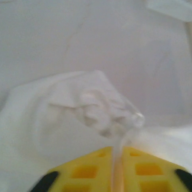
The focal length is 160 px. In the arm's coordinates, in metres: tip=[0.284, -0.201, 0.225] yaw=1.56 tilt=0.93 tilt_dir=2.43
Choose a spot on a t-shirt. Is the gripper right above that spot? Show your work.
T-shirt: at (78, 108)
Going straight down, the gripper lands at: (33, 139)
Offset right in the image ≈ 0.074 m
Offset up in the image ≈ 0.054 m
Image right, in the arm's axes = (cos(yaw), sin(yaw)) = (cos(1.56), sin(1.56)) = (0.011, 1.000)
Image up, in the arm's axes = (-sin(yaw), cos(yaw)) = (-1.000, 0.011)
Move = offset right · image right + offset up · image up = 0.074 · (0.011, 1.000) + 0.054 · (-1.000, 0.011) = (-0.053, 0.075) m
Target = tip + move = (0.284, -0.201) + (-0.053, 0.075) = (0.231, -0.126) m
Distance to move = √((-0.053)² + 0.075²) = 0.092 m
Lined up (within 0.02 m)? 0.092 ≥ 0.02, so no
